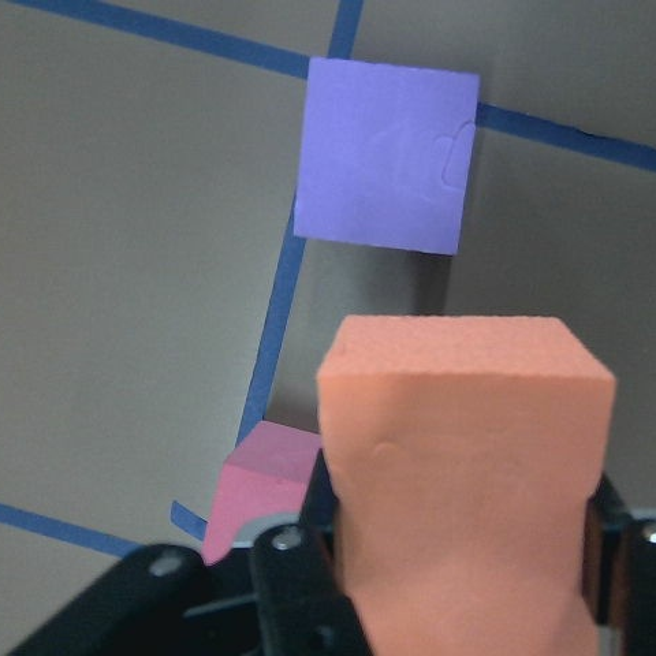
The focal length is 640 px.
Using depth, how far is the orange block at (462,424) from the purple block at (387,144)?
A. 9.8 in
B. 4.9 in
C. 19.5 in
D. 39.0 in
B. 4.9 in
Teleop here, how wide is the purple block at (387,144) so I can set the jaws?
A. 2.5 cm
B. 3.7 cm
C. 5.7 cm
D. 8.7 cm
C. 5.7 cm
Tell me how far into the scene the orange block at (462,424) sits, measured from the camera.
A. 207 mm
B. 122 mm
B. 122 mm
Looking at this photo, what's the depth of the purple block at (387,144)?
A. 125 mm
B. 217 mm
B. 217 mm
